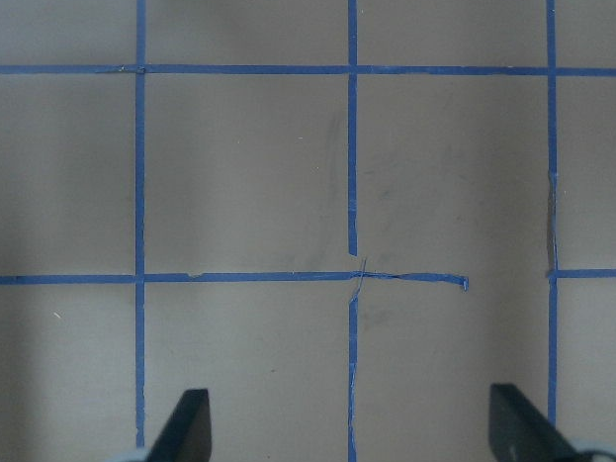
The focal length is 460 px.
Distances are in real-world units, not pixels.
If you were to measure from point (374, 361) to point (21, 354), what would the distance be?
1.322 feet

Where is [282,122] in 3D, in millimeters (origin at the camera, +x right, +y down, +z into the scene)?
(-29, -125, 527)

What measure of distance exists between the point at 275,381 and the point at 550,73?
48.2 centimetres

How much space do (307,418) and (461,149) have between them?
0.360 meters

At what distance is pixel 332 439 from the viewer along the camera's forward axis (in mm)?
533

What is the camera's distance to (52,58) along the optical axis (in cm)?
51.9

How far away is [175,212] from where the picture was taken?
52.5cm

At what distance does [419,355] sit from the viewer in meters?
0.535

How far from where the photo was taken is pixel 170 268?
1.724 ft

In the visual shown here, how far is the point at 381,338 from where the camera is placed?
1.749ft

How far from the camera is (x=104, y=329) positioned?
524 mm

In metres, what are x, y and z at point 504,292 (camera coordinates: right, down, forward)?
(0.231, 0.072, 0.537)

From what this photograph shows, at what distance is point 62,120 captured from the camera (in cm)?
52.0

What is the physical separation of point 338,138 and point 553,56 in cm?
27.1

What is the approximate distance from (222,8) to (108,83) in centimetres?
15.6

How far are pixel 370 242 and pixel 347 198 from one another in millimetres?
58

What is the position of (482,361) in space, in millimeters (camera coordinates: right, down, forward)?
(204, 153, 537)

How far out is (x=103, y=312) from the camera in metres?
0.524
